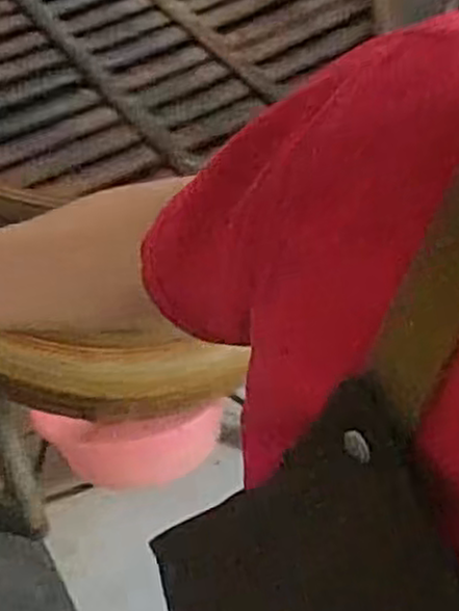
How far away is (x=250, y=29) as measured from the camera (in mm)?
778

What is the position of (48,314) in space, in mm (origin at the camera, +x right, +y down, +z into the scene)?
(-127, 6, 558)

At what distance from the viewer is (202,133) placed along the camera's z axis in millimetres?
695

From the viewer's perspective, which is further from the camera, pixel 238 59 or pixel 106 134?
pixel 238 59

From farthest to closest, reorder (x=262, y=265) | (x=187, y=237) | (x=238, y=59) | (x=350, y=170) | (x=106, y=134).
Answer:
(x=238, y=59)
(x=106, y=134)
(x=187, y=237)
(x=262, y=265)
(x=350, y=170)

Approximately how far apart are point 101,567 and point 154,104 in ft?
2.852

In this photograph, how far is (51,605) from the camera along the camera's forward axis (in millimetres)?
1344

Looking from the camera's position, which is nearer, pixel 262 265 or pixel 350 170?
pixel 350 170

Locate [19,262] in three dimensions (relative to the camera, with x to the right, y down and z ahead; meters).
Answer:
(-0.139, -0.029, 0.526)

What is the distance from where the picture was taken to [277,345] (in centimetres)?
34.6

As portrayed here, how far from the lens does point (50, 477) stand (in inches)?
50.99

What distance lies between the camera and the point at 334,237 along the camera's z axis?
1.015 feet

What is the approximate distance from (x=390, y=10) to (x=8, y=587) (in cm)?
110.2

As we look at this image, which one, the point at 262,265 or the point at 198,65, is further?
the point at 198,65

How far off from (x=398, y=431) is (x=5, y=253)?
13.25 inches

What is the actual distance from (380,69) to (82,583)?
122.0 cm

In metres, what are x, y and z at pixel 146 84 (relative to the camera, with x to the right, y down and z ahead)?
(-0.076, -0.203, 0.729)

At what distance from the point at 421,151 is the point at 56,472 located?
1121mm

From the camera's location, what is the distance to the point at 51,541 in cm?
134.5

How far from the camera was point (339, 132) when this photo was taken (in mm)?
294

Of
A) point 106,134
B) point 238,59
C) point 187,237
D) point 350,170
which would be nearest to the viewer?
point 350,170

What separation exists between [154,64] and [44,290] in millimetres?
298

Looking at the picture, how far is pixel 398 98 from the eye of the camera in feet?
0.912
